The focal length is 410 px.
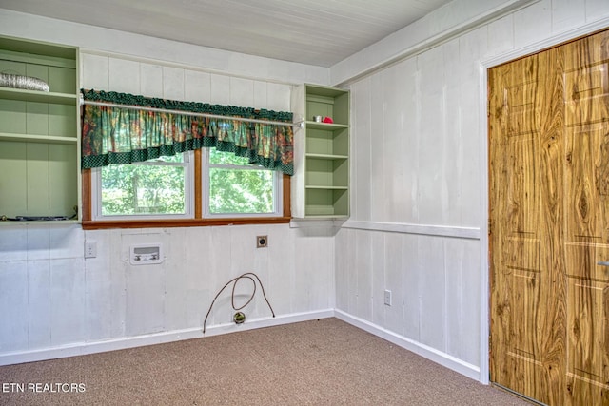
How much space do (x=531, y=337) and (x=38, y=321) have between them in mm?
3468

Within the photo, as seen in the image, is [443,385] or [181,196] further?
[181,196]

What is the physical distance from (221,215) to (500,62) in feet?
8.43

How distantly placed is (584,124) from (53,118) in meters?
3.59

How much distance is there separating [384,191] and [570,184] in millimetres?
1563

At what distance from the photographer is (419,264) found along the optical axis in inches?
128

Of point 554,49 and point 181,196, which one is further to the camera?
point 181,196

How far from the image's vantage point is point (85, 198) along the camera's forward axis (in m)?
3.25

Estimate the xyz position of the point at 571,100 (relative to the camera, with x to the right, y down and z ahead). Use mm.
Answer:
(1477, -569, 2254)

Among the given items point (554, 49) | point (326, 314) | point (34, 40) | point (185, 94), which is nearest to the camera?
point (554, 49)

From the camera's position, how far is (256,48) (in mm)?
3674

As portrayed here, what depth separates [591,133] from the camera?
85.4 inches

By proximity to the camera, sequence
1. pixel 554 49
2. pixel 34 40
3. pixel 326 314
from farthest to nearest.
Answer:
pixel 326 314, pixel 34 40, pixel 554 49

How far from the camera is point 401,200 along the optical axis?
3441 millimetres

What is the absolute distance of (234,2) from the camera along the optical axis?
2.81m

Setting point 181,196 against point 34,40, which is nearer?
point 34,40

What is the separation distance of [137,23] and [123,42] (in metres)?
0.25

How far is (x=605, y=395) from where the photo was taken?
2121mm

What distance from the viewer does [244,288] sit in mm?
3889

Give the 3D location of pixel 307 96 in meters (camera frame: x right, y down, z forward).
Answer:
(0.03, -1.10, 4.21)

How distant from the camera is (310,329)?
3875 millimetres

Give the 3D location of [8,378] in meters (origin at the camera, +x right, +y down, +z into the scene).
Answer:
(-2.02, 1.20, 2.77)

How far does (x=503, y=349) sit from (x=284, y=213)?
88.8 inches
